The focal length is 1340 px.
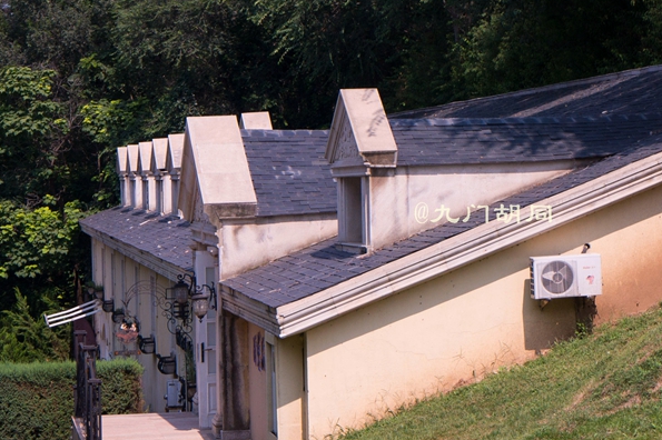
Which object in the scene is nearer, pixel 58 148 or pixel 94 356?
pixel 94 356

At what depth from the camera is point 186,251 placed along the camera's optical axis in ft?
88.0

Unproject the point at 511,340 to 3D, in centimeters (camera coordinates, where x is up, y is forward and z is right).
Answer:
(-172, 1891, 256)

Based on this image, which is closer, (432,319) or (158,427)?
(432,319)

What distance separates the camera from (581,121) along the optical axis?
2190cm

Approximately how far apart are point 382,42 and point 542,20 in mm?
12079

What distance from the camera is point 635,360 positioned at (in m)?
16.2

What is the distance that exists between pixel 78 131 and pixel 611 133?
134ft

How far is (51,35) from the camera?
6042 cm

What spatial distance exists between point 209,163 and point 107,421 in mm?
5848

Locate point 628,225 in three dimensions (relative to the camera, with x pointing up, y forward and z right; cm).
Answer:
(-7, 1893, 426)

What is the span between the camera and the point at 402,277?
59.5 feet

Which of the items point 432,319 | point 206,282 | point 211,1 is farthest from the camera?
point 211,1

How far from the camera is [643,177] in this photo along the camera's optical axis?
18.6 m

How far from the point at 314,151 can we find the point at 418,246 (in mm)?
5859

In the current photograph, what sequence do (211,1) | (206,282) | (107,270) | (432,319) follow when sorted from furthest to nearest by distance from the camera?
(211,1)
(107,270)
(206,282)
(432,319)

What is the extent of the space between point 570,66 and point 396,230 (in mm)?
20743

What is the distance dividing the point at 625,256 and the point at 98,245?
28817 millimetres

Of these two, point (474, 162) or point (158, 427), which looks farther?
point (158, 427)

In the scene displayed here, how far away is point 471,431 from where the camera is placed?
16620 mm

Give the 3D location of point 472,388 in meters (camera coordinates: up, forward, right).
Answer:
(-2.33, 18.39, 1.94)

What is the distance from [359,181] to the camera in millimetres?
20583

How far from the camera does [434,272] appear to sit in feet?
60.2
